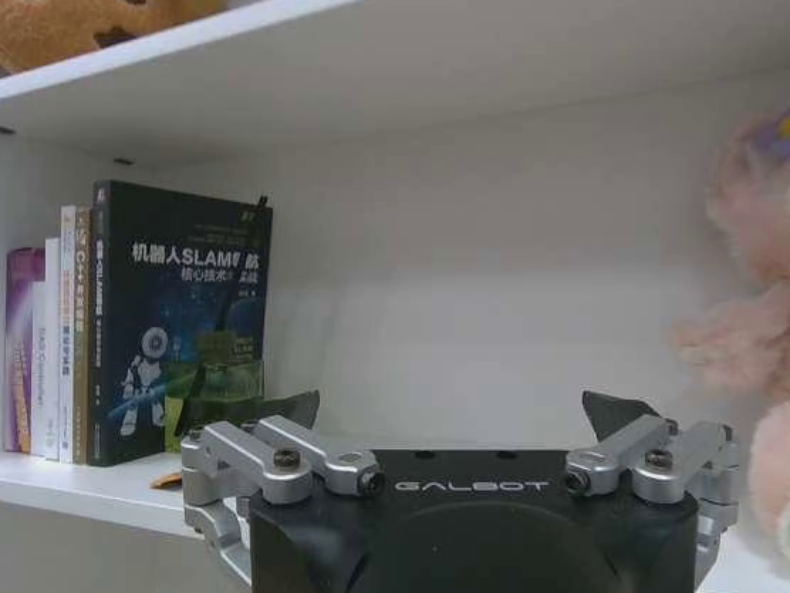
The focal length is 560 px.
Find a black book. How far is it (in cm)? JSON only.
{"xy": [178, 259], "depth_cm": 56.0}
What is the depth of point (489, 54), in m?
0.417
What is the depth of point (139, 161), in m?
0.692
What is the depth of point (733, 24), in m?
0.379
